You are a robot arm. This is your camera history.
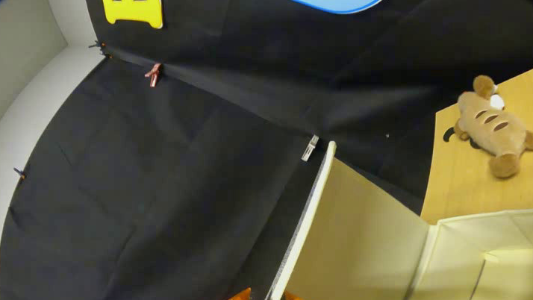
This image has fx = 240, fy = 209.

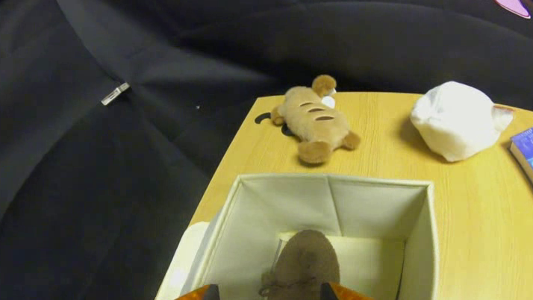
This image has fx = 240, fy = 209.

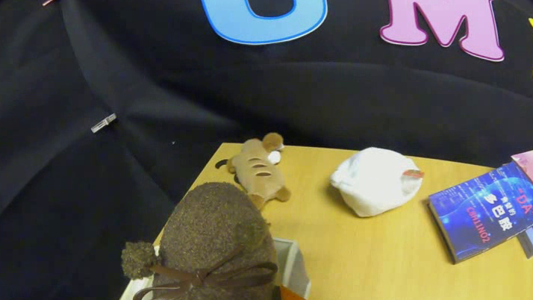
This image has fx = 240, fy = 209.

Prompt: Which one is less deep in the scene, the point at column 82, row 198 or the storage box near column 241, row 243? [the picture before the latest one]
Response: the storage box near column 241, row 243

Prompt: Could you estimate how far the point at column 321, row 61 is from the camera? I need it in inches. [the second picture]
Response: 23.3in

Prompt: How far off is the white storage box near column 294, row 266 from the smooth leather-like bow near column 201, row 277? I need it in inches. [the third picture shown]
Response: 7.3in

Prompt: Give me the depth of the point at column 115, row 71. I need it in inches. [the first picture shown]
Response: 39.7in

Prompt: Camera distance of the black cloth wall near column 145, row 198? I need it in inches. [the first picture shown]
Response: 30.4in

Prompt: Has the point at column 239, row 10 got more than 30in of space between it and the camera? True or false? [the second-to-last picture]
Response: false

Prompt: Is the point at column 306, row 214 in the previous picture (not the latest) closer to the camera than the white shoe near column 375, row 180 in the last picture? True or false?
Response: true

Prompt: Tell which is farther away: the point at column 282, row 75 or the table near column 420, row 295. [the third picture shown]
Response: the point at column 282, row 75

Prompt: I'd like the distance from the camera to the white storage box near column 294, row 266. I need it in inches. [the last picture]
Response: 10.1in

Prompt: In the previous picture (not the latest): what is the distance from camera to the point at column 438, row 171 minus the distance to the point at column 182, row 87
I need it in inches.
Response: -16.2in

